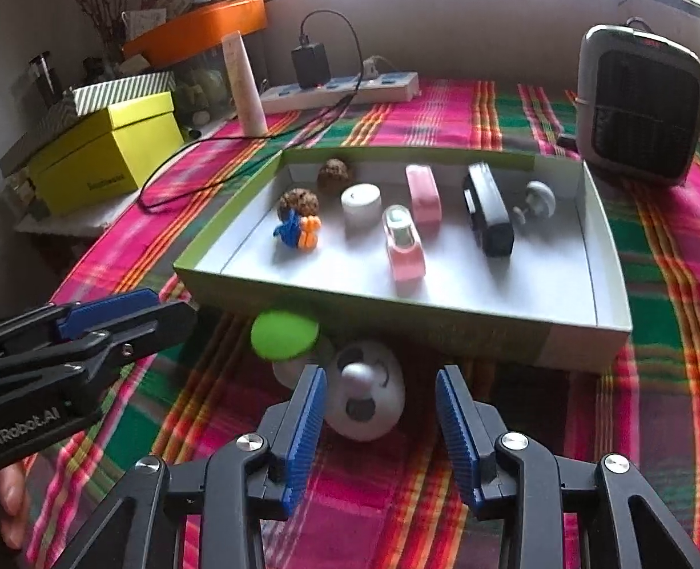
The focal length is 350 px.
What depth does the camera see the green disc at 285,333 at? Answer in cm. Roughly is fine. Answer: 15
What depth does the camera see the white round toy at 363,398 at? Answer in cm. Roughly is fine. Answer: 14
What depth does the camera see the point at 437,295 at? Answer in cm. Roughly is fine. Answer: 19
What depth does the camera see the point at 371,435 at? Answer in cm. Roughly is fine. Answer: 13
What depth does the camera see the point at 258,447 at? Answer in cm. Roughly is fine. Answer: 8
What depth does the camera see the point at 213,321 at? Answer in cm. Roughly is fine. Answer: 21
